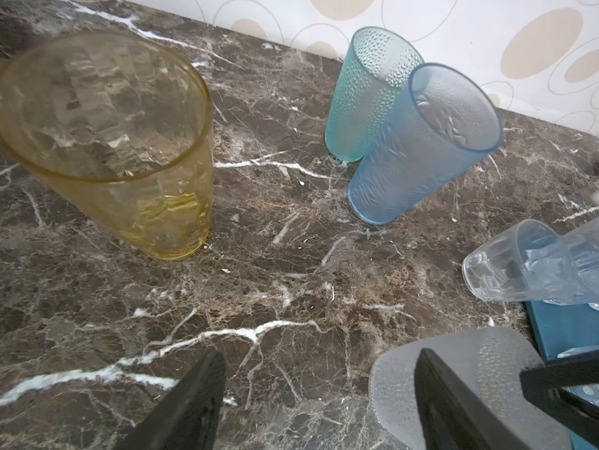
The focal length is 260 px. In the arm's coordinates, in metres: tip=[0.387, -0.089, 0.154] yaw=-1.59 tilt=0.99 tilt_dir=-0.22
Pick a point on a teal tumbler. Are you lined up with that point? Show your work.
Teal tumbler: pixel (381, 59)
Spot straight below the gripper: (269, 365)
Error right in the image ≈ 0.084 m
Error up in the image ≈ 0.271 m
Image right, in the arm's axes = (cos(yaw), sin(yaw)) = (cos(-1.59), sin(-1.59)) = (-0.019, -1.000)
Image up, in the arm's axes = (-sin(yaw), cos(yaw)) = (1.000, -0.019)
Move = error right × image right + error up × image up = 0.084 × (-0.019, -1.000) + 0.271 × (1.000, -0.019) = (0.269, -0.089) m
Goal = tip + move = (0.387, -0.089) + (0.269, -0.089) = (0.656, -0.178) m
Distance to move = √(0.269² + (-0.089)²) = 0.283 m
Lined up (within 0.02 m)? 0.283 ≥ 0.02, so no
